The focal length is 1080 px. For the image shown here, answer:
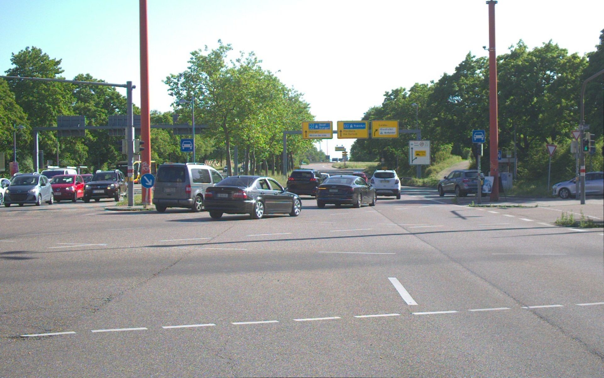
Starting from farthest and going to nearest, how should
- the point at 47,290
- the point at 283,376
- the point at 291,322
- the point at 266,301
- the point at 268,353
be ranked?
the point at 47,290 > the point at 266,301 > the point at 291,322 > the point at 268,353 > the point at 283,376

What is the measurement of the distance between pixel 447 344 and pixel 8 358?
12.7 feet

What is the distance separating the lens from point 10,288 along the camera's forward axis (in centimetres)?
1418

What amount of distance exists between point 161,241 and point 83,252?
10.6ft

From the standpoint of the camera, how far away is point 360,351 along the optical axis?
943 centimetres

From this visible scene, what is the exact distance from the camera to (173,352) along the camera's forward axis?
31.1 ft

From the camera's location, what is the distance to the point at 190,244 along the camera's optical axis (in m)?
22.2

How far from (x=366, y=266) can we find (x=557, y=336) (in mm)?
7243

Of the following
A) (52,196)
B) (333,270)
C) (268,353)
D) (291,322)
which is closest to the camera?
(268,353)

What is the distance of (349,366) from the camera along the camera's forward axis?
8.71 meters

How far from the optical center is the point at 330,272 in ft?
53.8

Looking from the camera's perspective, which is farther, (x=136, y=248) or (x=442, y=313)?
(x=136, y=248)

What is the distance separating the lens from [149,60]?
48.0 metres

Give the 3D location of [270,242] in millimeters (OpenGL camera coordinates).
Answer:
(-633, -1213, -23090)

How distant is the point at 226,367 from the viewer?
28.5 feet

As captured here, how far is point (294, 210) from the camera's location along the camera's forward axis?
36.1 metres

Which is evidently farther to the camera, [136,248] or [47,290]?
[136,248]

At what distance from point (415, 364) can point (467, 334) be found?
5.73ft

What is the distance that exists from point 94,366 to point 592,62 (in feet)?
220

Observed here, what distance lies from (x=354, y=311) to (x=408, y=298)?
1.32m

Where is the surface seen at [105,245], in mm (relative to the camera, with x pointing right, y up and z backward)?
(-3959, -1216, -21947)

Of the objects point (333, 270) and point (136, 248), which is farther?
point (136, 248)

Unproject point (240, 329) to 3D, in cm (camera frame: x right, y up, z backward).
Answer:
(-58, -142, -1064)
